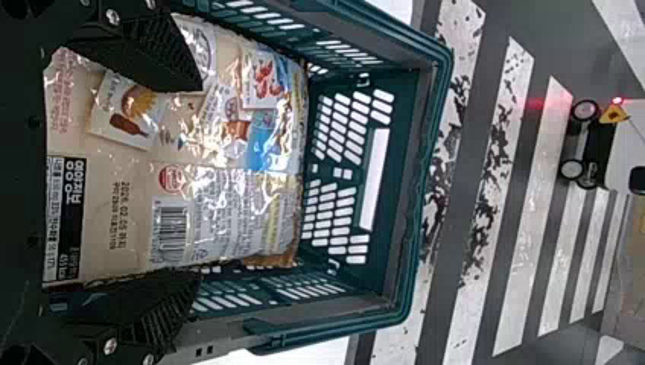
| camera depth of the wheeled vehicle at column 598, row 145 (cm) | 273.0 |
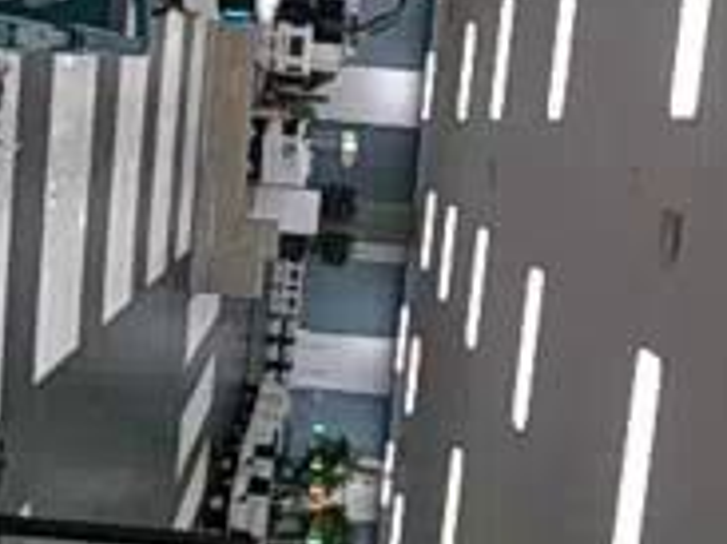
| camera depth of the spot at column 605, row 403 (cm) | 499.4 |
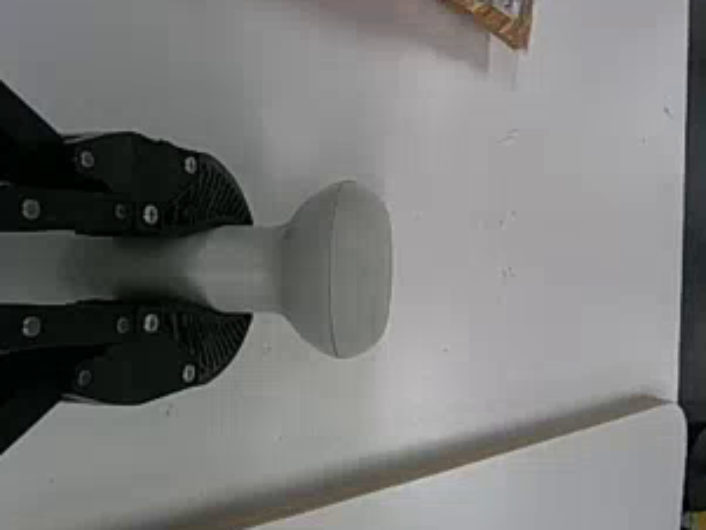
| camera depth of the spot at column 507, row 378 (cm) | 32.2 |
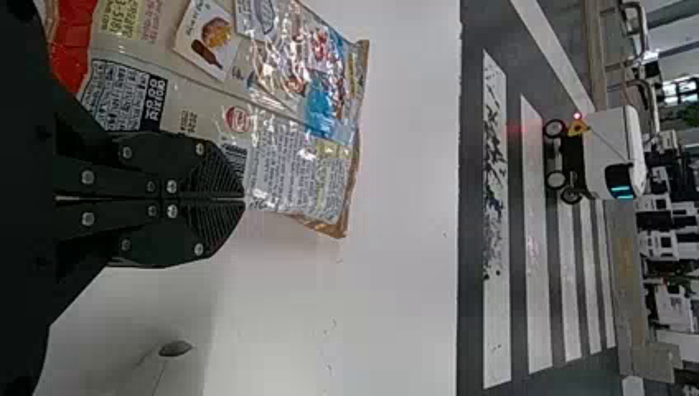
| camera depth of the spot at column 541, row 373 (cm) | 273.4 |
